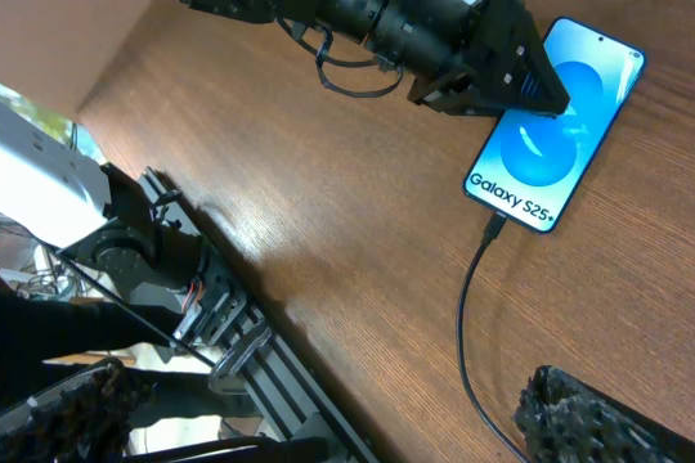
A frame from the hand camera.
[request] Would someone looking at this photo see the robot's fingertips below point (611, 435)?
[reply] No.
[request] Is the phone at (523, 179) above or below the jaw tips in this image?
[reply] Above.
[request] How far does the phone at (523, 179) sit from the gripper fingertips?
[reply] 28 cm.
